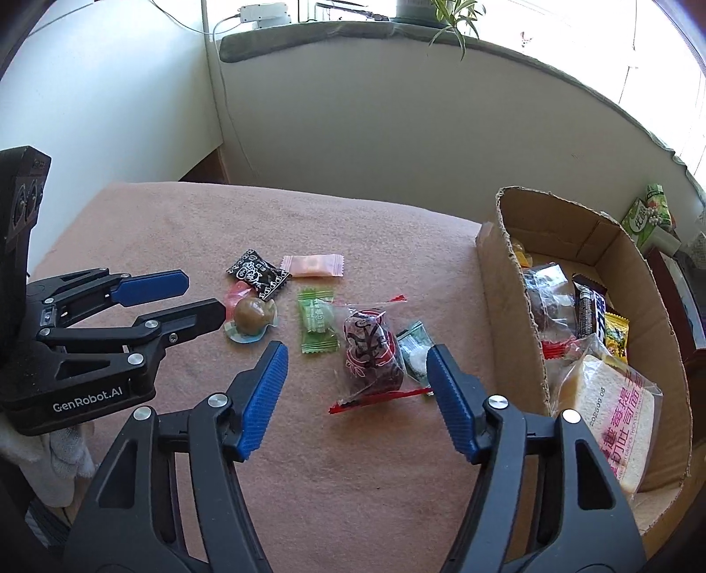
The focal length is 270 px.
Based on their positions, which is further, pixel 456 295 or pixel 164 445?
pixel 456 295

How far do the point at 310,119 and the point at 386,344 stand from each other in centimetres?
59.1

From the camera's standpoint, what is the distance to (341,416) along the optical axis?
0.140 m

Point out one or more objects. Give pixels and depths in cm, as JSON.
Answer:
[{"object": "cardboard box", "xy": [508, 282], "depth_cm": 14.0}, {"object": "dark red packet", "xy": [373, 353], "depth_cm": 13.0}]

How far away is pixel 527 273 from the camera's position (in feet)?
0.520

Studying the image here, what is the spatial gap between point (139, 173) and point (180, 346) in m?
0.502

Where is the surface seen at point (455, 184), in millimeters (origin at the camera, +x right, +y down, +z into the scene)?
(242, -225, 598)

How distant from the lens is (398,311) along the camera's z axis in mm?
184

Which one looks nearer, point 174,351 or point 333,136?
point 174,351

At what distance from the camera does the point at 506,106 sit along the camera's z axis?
41.4 centimetres

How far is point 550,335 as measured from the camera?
13.9 centimetres

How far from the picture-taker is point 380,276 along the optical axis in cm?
20.2

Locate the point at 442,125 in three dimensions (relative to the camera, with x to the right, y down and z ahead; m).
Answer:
(0.188, -0.326, 0.495)

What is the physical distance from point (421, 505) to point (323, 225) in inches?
8.80

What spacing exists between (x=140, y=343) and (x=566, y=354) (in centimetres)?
22.6

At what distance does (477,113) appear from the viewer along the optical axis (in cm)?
45.0

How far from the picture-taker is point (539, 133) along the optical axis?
43.1 centimetres

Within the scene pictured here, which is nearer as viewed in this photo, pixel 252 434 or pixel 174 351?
pixel 252 434
